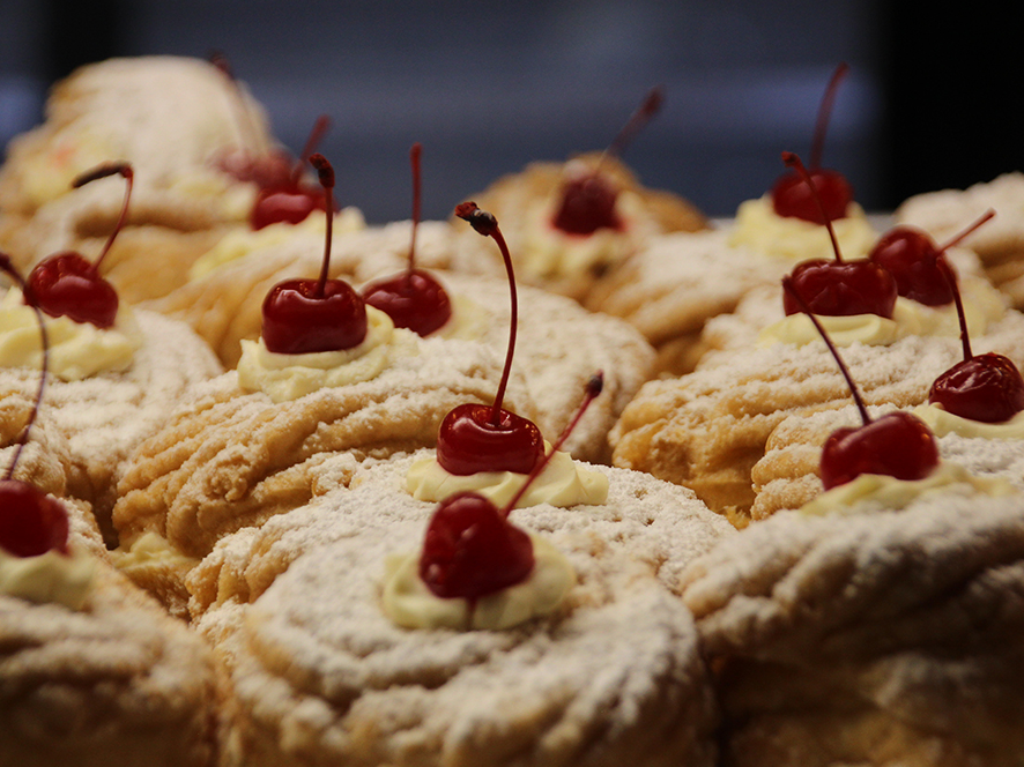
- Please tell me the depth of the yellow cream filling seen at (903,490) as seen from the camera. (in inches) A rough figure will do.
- Depth: 10in.
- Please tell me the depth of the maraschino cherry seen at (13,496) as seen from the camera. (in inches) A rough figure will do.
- Depth: 10in.
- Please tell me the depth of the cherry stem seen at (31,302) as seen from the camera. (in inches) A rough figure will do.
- Depth: 11in.
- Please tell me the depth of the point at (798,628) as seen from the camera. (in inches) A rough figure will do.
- Depth: 10in.
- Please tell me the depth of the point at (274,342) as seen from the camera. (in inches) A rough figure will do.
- Depth: 13in.
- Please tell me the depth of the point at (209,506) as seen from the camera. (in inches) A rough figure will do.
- Depth: 12in.
